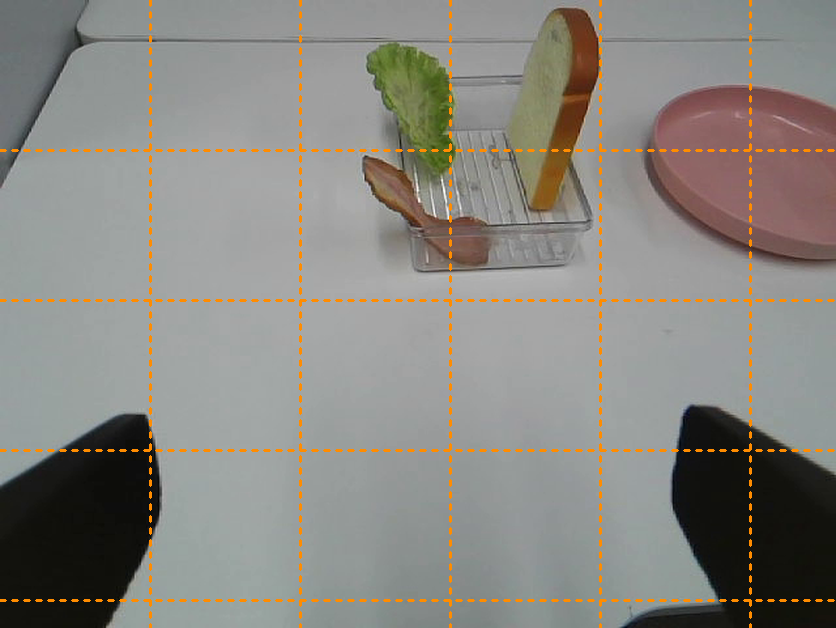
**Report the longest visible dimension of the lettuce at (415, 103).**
103 mm.

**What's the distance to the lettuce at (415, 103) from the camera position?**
555 mm.

